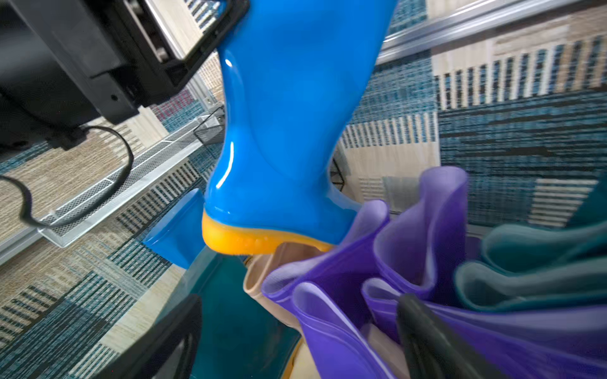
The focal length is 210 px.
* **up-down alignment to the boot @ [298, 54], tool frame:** Up by 10 centimeters.
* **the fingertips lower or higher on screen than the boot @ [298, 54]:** Lower.
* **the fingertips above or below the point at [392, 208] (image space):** Below.
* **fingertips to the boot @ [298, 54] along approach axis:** 12 centimeters.
